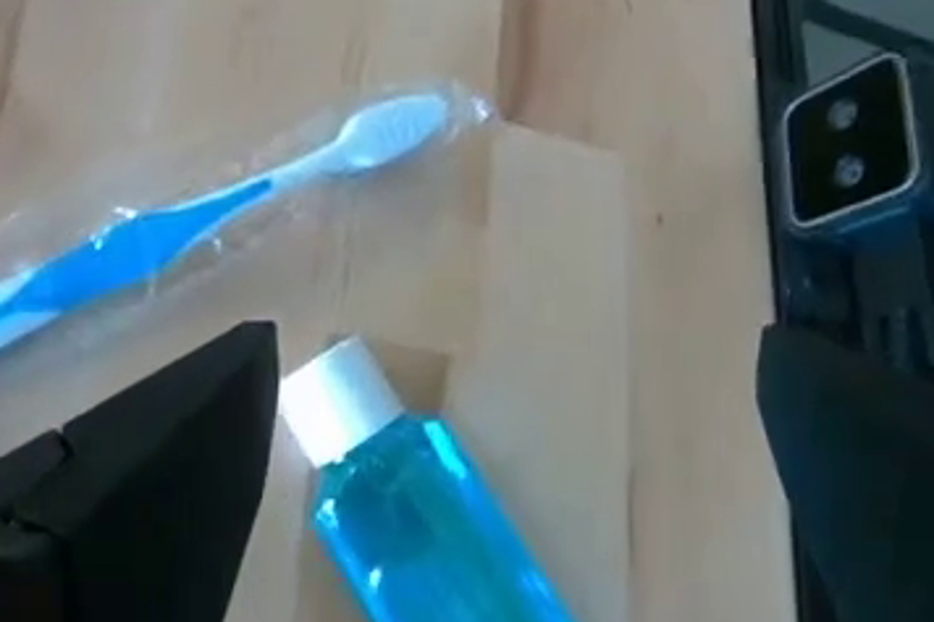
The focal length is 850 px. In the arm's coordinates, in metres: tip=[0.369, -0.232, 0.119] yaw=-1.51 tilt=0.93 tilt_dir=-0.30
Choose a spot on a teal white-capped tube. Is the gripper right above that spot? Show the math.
Teal white-capped tube: pixel (431, 547)
Spot straight below the gripper: (314, 487)
Error right in the image ≈ 0.025 m
Error up in the image ≈ -0.011 m
Image right, in the arm's axes = (cos(yaw), sin(yaw)) = (cos(-1.51), sin(-1.51)) = (0.061, -0.998)
Image up, in the arm's axes = (-sin(yaw), cos(yaw)) = (0.998, 0.061)
Move = error right × image right + error up × image up = 0.025 × (0.061, -0.998) + (-0.011) × (0.998, 0.061) = (-0.009, -0.026) m
Goal = tip + move = (0.369, -0.232) + (-0.009, -0.026) = (0.360, -0.258) m
Distance to move = √((-0.009)² + (-0.026)²) = 0.028 m
Lined up (within 0.02 m)? 0.028 ≥ 0.02, so no
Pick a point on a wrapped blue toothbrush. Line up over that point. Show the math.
Wrapped blue toothbrush: pixel (116, 242)
Spot straight below the gripper: (314, 487)
Error right in the image ≈ -0.046 m
Error up in the image ≈ 0.047 m
Image right, in the arm's axes = (cos(yaw), sin(yaw)) = (cos(-1.51), sin(-1.51)) = (0.061, -0.998)
Image up, in the arm's axes = (-sin(yaw), cos(yaw)) = (0.998, 0.061)
Move = error right × image right + error up × image up = -0.046 × (0.061, -0.998) + 0.047 × (0.998, 0.061) = (0.044, 0.049) m
Goal = tip + move = (0.369, -0.232) + (0.044, 0.049) = (0.413, -0.183) m
Distance to move = √(0.044² + 0.049²) = 0.066 m
Lined up before the move (within 0.02 m)? 0.066 ≥ 0.02, so no
